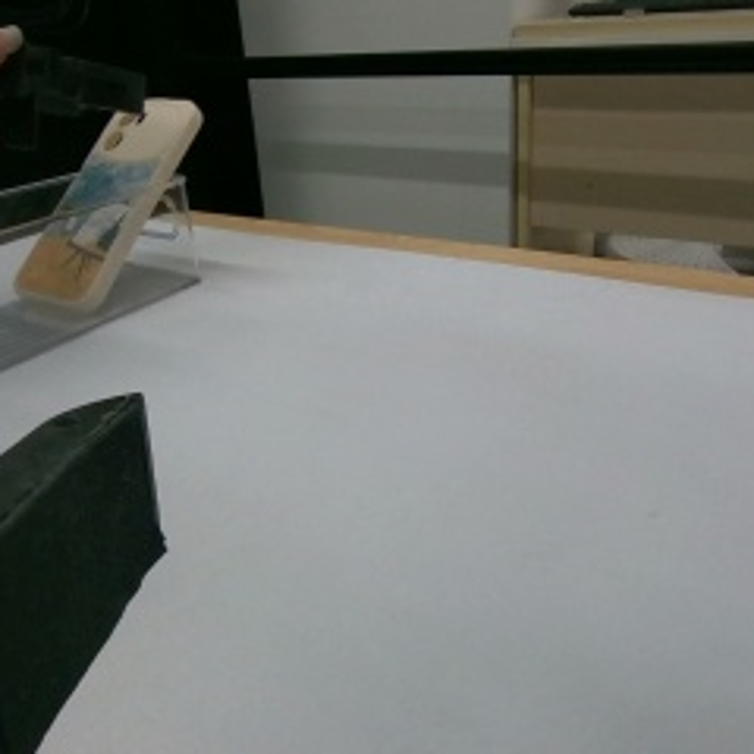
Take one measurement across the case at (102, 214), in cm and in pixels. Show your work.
Actual size ≈ 16.8 cm
Endpoints: (50, 303), (172, 98)
Apparent size = √((172 − 50)² + (303 − 98)²) = 239 px
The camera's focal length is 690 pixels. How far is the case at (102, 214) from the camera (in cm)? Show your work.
Depth = focal length × actual size ÷ apparent size = 690 × 16.8 ÷ 239 = 48.5 cm
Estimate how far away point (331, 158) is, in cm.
173.4
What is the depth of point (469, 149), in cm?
153.6
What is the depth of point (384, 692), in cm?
18.9
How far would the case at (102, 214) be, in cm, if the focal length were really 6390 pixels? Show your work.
Depth = focal length × actual size ÷ apparent size = 6390 × 16.8 ÷ 239 = 449.2 cm
